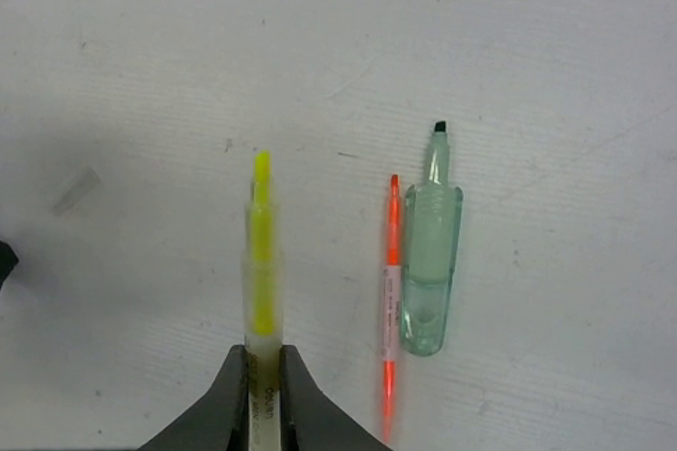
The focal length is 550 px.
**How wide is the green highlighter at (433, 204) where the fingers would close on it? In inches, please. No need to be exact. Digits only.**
1

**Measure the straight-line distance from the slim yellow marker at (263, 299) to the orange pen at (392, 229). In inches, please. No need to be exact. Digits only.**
6

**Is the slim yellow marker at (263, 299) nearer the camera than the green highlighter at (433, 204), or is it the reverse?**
slim yellow marker

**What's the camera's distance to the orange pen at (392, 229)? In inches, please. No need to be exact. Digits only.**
11

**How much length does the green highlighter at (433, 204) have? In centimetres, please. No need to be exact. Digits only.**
11

